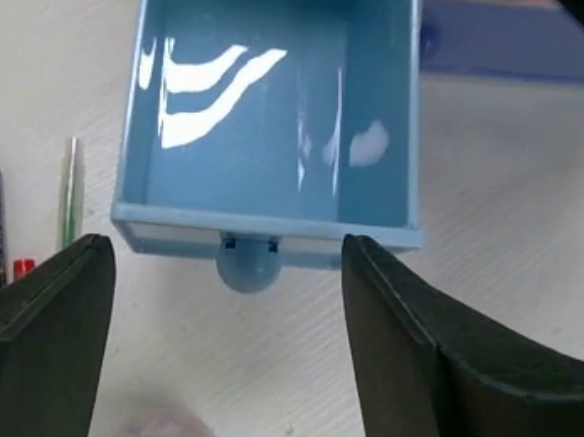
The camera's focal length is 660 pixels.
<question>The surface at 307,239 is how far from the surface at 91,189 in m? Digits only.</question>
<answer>0.168</answer>
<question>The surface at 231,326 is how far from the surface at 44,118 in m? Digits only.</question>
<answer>0.132</answer>
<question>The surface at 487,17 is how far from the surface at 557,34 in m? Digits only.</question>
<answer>0.040</answer>
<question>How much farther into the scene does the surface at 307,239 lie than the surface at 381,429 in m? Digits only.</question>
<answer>0.055</answer>
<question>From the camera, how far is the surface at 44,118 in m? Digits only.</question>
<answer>0.303</answer>
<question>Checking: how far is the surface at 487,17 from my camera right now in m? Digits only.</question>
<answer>0.284</answer>
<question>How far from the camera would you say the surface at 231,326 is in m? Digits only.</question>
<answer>0.300</answer>
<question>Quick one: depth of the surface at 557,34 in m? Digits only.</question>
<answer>0.301</answer>
